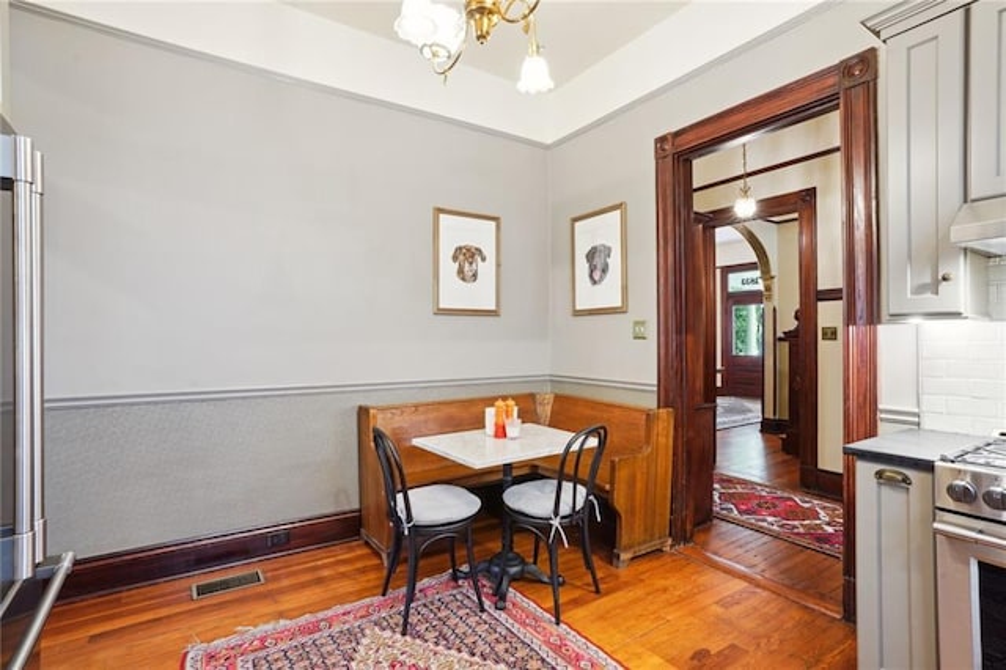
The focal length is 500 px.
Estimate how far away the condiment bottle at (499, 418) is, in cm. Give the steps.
Edges: (499, 398), (499, 438)
Actual size ≈ 21.9 cm
Apparent size = 438 - 398 = 40 px
Distance from the camera = focal length · actual size / apparent size = 500 · 21.9 / 40 = 273.8 cm
